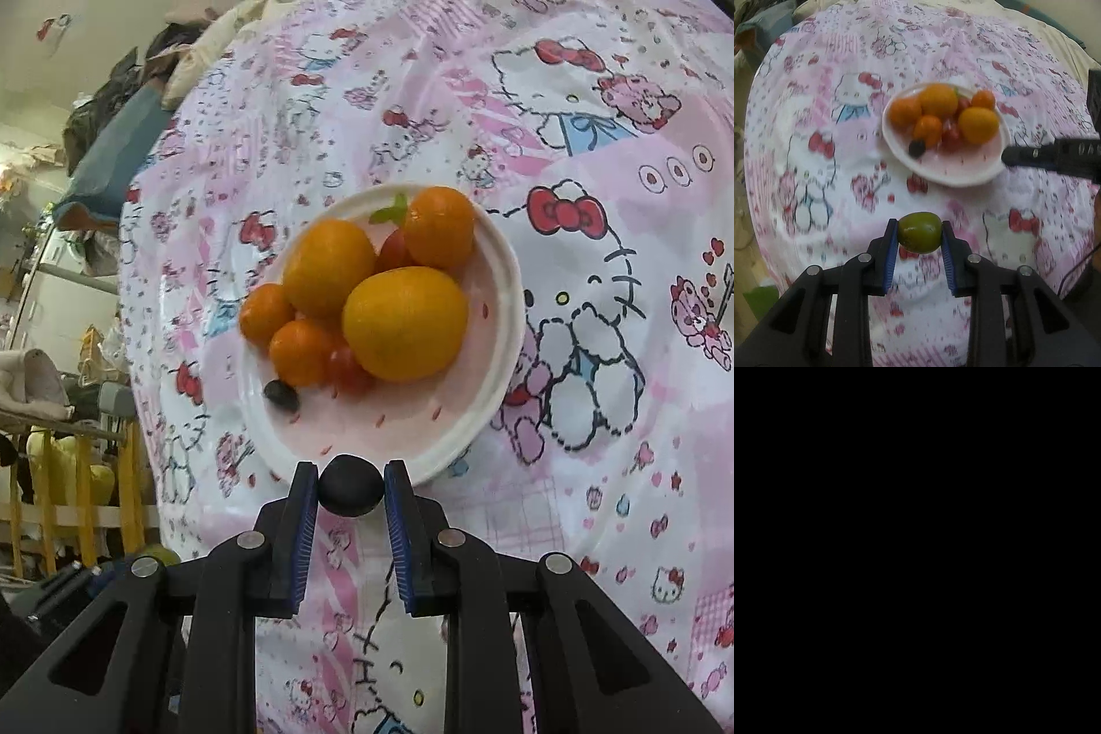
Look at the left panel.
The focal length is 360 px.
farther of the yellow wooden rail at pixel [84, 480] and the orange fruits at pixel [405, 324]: the yellow wooden rail
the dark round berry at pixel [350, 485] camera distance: 11.5 centimetres
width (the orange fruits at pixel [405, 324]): 6.0 centimetres
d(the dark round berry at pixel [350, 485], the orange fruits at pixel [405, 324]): 7.2 centimetres
